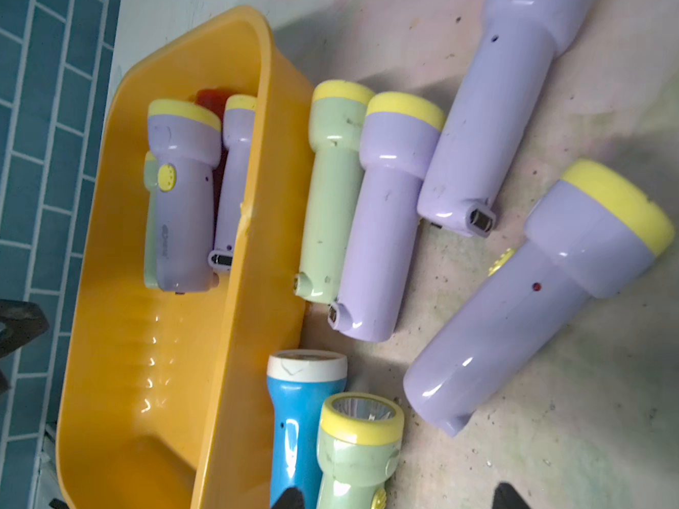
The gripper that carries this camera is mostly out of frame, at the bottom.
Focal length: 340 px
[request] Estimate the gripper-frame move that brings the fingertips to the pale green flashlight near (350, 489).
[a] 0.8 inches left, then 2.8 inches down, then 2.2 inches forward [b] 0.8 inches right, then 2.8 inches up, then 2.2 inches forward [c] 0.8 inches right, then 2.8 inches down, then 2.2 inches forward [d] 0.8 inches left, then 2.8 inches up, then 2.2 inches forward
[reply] a
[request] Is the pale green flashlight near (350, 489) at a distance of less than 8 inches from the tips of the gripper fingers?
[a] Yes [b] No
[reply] a
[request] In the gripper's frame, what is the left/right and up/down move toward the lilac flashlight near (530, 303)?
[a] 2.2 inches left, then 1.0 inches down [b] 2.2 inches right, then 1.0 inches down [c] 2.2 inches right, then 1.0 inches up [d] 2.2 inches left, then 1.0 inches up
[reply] c
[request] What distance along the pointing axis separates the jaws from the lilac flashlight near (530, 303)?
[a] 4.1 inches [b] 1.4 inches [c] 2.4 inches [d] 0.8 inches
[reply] c
